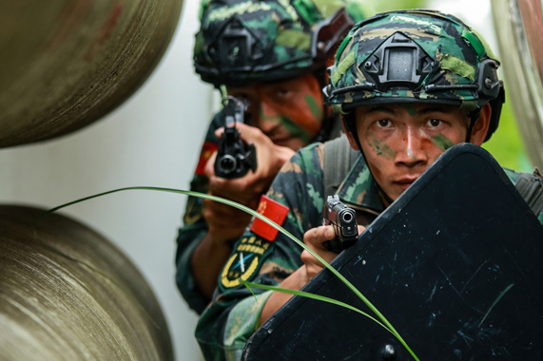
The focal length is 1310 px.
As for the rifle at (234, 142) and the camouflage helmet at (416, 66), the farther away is the rifle.
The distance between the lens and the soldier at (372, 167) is 181 centimetres.
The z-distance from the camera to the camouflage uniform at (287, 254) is 190 centimetres.
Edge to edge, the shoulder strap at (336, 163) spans 4 centimetres.
